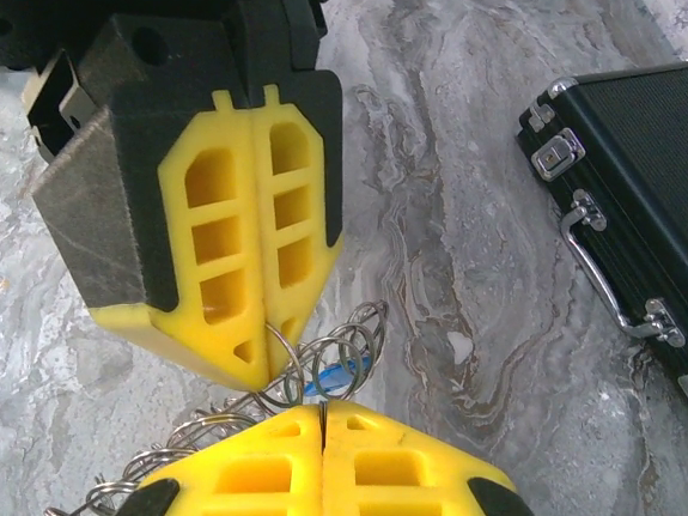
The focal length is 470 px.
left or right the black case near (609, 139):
Right
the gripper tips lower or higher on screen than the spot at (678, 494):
Higher
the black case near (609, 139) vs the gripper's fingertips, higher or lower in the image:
Higher
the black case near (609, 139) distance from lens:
34 centimeters
